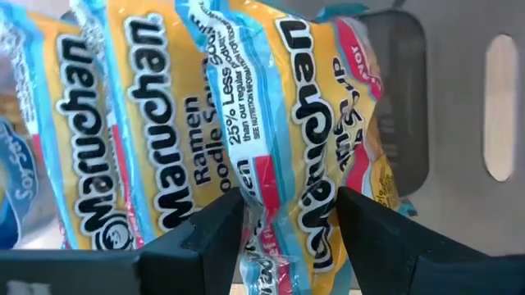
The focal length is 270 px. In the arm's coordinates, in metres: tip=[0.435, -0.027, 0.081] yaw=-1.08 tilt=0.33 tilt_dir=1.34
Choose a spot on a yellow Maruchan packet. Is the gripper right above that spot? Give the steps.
Yellow Maruchan packet: pixel (308, 140)
Spot straight below the gripper: (289, 196)
Offset right in the picture ≈ 0.009 m
Offset up in the picture ≈ 0.025 m
Picture right, in the arm's axes = (cos(yaw), sin(yaw)) = (cos(-1.08), sin(-1.08)) = (0.471, -0.882)
Picture up, in the arm's axes = (-sin(yaw), cos(yaw)) = (0.882, 0.471)
Move = offset right × picture right + offset up × picture up = 0.009 × (0.471, -0.882) + 0.025 × (0.882, 0.471) = (0.026, 0.004) m
Target = tip + move = (0.435, -0.027) + (0.026, 0.004) = (0.461, -0.023) m
Length of the move = √(0.026² + 0.004²) = 0.026 m
Lined up (within 0.02 m)? 0.026 ≥ 0.02, so no
